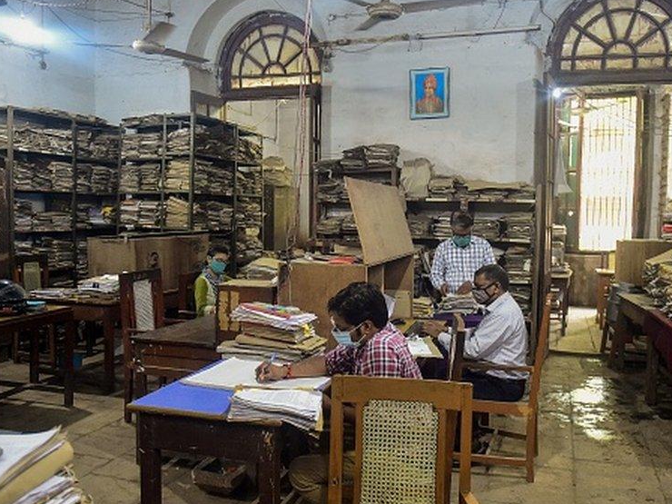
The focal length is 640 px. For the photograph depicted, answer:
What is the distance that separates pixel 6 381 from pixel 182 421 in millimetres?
3694

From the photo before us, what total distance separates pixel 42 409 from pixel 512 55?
5.88m

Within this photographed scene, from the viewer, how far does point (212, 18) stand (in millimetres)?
8509

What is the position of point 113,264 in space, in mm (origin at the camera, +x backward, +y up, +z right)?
(-6349, -125, -2174)

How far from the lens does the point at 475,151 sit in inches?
288

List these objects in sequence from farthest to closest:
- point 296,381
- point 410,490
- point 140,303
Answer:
point 140,303
point 296,381
point 410,490

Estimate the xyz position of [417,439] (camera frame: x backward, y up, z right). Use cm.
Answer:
(-224, -65, 28)

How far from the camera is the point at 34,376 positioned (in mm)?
5933

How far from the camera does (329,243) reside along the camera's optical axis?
727 cm

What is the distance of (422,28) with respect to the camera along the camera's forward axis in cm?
738

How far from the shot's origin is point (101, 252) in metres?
6.40

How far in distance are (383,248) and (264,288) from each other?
78 centimetres

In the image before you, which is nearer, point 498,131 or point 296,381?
point 296,381

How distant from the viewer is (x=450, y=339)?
12.7 feet

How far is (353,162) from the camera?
23.8 feet

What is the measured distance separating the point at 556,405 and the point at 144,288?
3.63m

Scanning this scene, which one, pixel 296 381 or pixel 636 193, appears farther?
pixel 636 193

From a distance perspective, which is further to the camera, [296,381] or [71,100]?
[71,100]

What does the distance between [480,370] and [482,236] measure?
3.09 meters

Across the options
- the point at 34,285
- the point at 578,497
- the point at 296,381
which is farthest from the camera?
the point at 34,285

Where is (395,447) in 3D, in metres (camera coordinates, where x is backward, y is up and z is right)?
(-2.26, -0.69, 0.21)

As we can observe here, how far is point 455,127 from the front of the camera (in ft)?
24.2

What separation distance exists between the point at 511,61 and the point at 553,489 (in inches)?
192
